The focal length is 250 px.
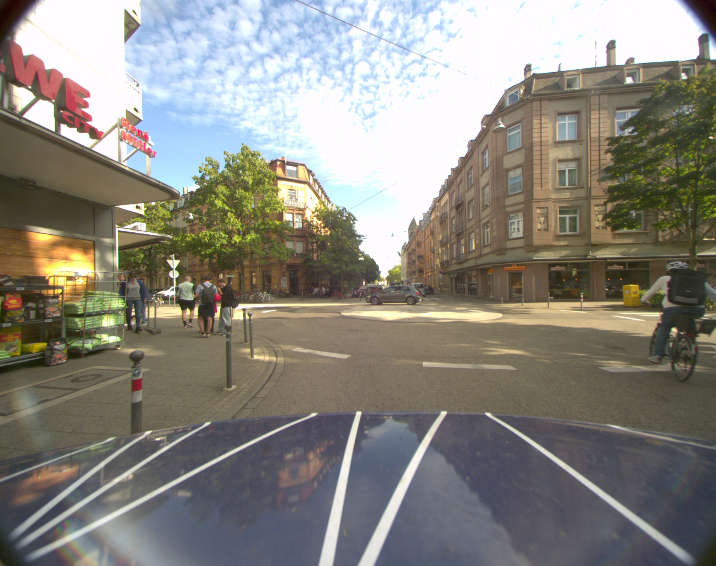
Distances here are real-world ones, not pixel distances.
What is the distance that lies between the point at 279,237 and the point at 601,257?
3196cm

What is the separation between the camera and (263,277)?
34646 millimetres

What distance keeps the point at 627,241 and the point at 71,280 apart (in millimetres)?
28784

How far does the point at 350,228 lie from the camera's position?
2683cm

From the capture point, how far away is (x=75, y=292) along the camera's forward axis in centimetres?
549

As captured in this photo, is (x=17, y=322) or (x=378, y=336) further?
(x=378, y=336)

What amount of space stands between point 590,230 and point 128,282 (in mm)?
26360

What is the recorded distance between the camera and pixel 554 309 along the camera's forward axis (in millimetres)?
15265

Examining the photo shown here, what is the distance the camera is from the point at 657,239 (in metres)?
18.0

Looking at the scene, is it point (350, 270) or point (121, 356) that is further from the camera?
point (350, 270)

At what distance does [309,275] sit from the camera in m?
33.5

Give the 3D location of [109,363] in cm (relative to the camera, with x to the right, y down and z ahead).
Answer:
(-518, 160, 521)

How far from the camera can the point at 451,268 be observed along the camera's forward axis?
36412 millimetres

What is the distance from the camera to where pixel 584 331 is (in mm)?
8043

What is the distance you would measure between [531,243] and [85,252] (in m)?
23.5

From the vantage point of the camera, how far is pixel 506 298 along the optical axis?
20.4 m

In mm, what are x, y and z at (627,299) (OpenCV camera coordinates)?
(15630, 815, 14642)

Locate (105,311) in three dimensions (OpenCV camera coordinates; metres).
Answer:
(-5.42, 0.54, 5.37)

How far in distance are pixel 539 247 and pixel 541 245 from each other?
0.61 feet

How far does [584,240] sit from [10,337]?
27.1 metres

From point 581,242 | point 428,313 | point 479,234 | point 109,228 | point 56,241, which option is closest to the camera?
point 56,241

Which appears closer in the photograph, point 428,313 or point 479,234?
point 428,313

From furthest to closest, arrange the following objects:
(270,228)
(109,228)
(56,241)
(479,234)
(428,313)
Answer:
(270,228) > (479,234) > (428,313) > (109,228) > (56,241)
